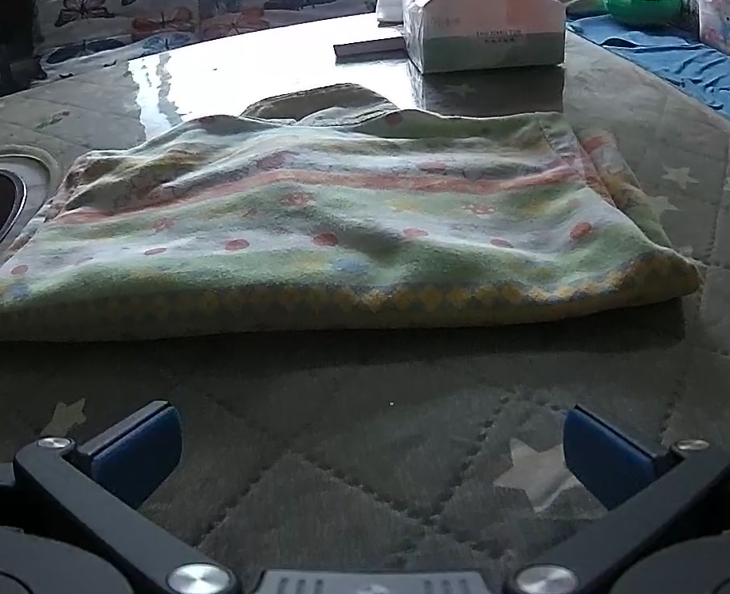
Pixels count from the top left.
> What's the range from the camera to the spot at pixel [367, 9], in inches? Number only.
70.5
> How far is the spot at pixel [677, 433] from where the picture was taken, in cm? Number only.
16.7
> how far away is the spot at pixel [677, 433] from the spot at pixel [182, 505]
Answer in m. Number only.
0.156
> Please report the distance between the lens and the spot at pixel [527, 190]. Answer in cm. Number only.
25.8
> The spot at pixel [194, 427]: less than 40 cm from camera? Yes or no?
yes
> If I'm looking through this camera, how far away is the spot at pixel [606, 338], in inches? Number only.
8.0
